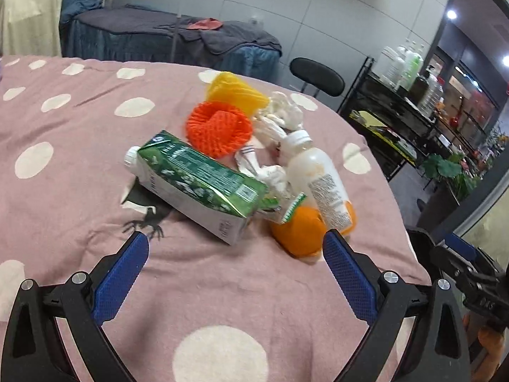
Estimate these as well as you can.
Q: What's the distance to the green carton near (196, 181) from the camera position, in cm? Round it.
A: Roughly 17 cm from the viewpoint.
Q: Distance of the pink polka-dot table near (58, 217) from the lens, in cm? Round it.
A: Roughly 16 cm.
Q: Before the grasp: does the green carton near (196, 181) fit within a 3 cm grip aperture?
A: No
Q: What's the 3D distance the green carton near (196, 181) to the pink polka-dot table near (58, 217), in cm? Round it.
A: Somewhere around 15 cm.
